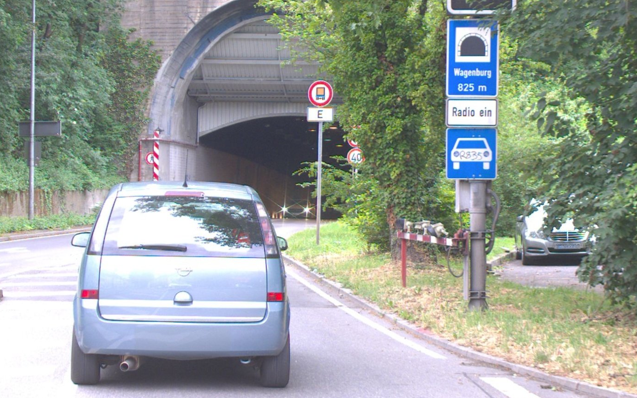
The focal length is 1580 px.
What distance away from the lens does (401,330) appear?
59.1 ft

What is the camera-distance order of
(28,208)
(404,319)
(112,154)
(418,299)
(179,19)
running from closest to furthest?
(404,319) < (418,299) < (28,208) < (112,154) < (179,19)

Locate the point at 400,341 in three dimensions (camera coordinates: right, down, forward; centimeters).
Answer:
(87, 150, 1683)

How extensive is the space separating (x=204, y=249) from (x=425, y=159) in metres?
13.9

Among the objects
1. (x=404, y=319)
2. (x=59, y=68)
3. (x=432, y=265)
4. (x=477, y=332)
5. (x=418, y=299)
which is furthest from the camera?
(x=59, y=68)

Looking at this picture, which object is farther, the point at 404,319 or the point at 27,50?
the point at 27,50

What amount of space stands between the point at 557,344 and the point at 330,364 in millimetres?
2085

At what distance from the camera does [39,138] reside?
194 ft

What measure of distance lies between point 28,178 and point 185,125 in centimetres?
2469

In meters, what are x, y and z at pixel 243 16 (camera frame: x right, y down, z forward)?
(-3.53, -8.58, 74.87)

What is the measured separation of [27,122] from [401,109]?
31.4 metres

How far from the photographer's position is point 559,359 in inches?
544

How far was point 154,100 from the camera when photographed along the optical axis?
73.1 metres

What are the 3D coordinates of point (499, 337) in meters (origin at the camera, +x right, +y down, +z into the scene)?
(1.83, 1.39, 16.00)

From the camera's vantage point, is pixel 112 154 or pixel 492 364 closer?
pixel 492 364

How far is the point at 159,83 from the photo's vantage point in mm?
73048

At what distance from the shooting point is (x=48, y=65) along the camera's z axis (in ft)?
171

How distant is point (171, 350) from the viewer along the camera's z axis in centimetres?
1114

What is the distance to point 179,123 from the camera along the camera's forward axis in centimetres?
7545

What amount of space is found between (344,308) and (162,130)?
173ft

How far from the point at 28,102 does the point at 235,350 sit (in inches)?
1780

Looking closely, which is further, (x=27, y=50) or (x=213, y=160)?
(x=213, y=160)

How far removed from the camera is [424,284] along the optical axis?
22.8m
